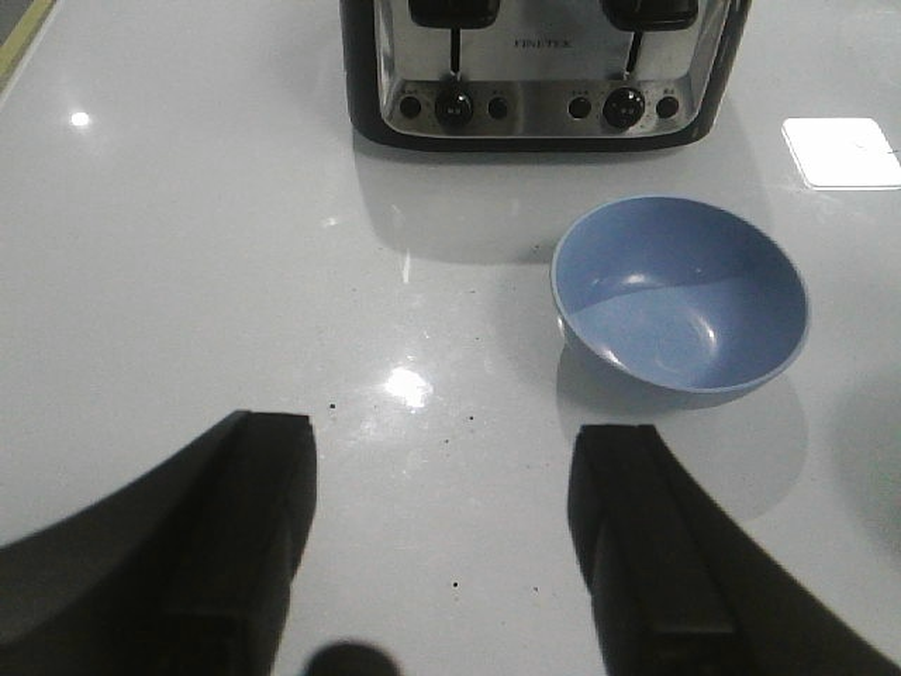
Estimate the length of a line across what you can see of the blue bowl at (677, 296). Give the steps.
True size ≈ 13.2 cm
Edge pixels: (553, 266), (807, 323)
Size in pixels = √((807 - 553)² + (323 - 266)²) = 260 px
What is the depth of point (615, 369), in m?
0.34
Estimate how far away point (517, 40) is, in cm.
43.8
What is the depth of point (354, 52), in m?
0.45
